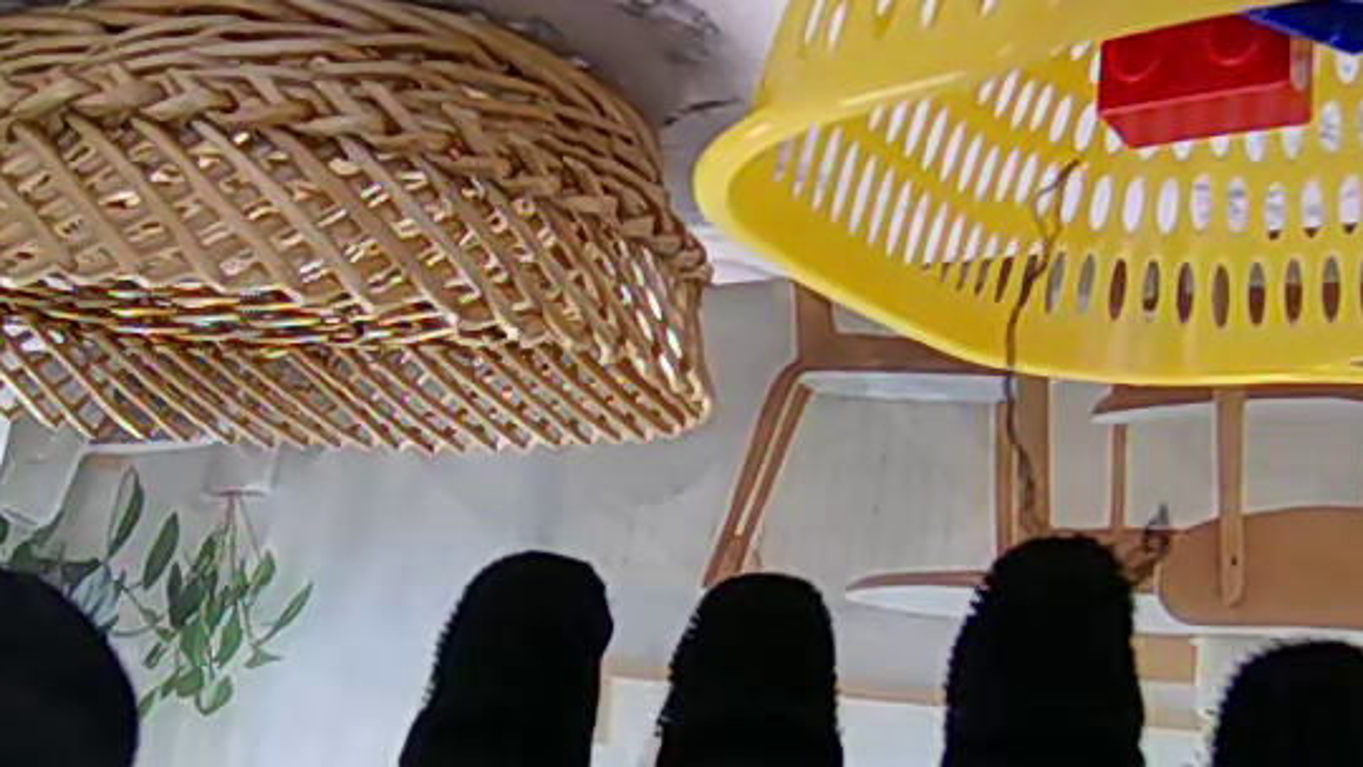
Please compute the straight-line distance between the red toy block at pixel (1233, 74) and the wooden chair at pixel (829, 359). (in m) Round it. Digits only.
0.56
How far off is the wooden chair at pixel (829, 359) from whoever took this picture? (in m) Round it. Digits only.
0.78
